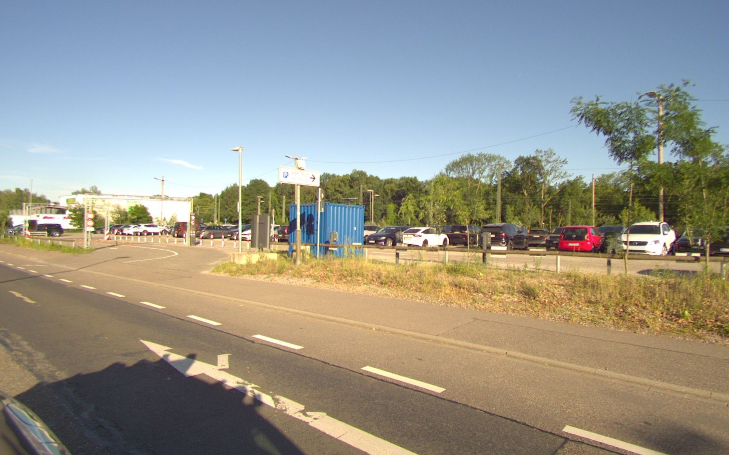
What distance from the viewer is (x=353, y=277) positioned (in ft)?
36.5

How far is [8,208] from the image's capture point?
1706 inches

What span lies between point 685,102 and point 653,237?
40.4 feet

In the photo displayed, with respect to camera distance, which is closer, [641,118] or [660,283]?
[660,283]

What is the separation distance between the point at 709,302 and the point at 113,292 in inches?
457

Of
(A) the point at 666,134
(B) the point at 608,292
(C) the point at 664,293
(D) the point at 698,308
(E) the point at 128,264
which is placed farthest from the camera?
(E) the point at 128,264

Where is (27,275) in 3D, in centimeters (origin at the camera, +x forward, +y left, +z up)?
(1282, 1049, -147)

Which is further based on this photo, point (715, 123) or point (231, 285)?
point (231, 285)

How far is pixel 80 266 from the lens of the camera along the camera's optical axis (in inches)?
668

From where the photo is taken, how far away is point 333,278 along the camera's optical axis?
11136mm

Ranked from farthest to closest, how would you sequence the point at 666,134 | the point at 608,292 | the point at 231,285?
the point at 231,285 → the point at 666,134 → the point at 608,292

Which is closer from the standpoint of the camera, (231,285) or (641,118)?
(641,118)

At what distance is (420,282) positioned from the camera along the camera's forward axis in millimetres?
9748

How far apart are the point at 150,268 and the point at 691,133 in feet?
54.3

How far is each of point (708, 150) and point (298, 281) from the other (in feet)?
31.1

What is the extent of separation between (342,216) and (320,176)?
10.9ft

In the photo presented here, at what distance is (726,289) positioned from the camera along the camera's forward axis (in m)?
6.70

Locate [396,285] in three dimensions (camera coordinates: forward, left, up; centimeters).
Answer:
(979, -74, -133)

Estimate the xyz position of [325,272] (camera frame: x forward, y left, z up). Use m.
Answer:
(12.02, 1.15, -1.28)

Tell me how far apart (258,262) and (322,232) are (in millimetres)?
2771

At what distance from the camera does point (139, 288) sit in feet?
34.6

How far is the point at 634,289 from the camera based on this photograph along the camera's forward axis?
7454 millimetres

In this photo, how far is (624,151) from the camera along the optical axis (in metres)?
8.93
